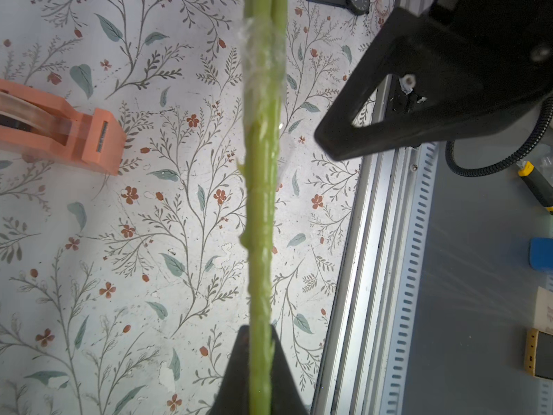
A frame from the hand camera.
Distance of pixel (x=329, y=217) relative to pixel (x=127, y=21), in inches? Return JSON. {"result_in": 12.6}
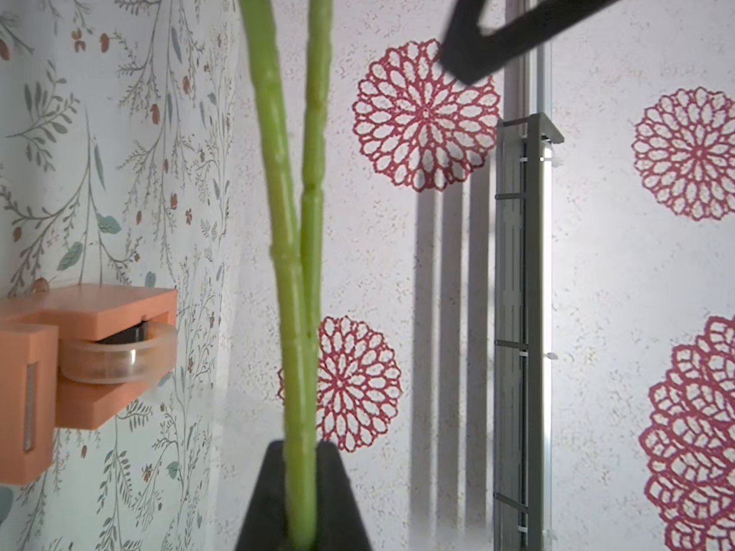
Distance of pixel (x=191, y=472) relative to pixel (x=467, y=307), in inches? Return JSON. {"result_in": 15.7}
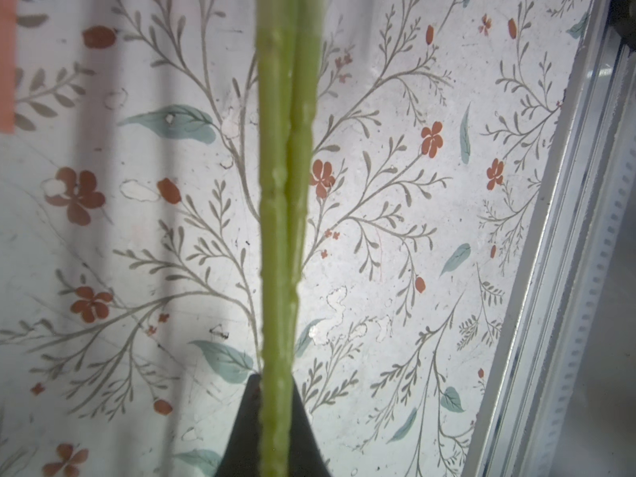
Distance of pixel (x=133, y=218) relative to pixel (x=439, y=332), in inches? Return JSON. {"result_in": 7.2}
